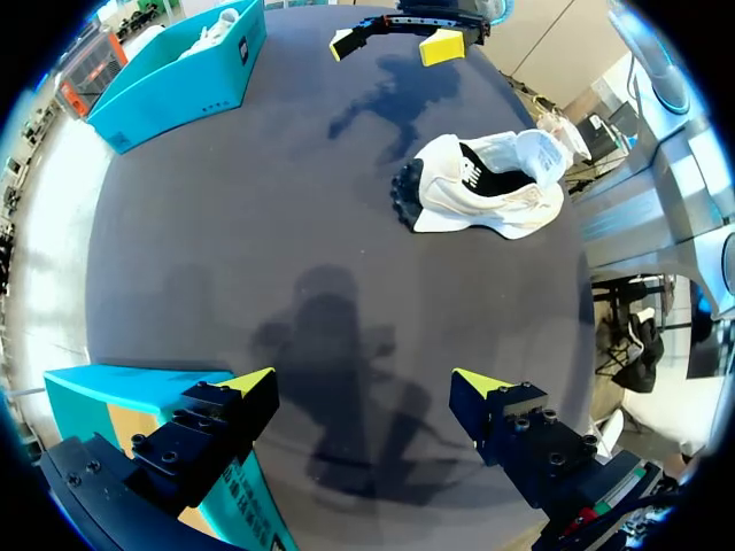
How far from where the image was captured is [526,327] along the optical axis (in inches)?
11.87

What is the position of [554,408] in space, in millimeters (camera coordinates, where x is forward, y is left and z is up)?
(294, -340, -230)

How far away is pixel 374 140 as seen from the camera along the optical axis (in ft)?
1.015

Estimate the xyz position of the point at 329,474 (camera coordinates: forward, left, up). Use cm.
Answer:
(23.3, 4.6, -24.6)

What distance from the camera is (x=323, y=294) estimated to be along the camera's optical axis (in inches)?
10.53

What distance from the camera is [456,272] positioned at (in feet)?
0.969

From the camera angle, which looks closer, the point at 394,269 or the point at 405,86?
the point at 394,269

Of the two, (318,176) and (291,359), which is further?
(318,176)

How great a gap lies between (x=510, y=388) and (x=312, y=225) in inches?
10.19

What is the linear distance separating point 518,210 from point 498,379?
0.227m

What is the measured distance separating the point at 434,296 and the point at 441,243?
6.9cm

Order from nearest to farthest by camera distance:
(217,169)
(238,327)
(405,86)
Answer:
1. (238,327)
2. (217,169)
3. (405,86)

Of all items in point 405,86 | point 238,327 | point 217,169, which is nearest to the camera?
point 238,327

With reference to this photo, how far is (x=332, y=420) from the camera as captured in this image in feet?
0.809

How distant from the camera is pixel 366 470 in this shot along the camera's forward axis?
0.240 meters

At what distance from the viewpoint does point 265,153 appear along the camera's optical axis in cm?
28.4

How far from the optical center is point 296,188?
11.09 inches

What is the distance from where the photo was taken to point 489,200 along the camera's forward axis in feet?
0.722

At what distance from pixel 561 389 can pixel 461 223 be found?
0.356 m

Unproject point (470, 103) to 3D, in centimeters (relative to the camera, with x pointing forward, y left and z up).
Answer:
(36.2, -21.2, 35.8)

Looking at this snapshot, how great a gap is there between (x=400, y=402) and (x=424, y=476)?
134mm

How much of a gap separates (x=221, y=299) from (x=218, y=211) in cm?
11.3
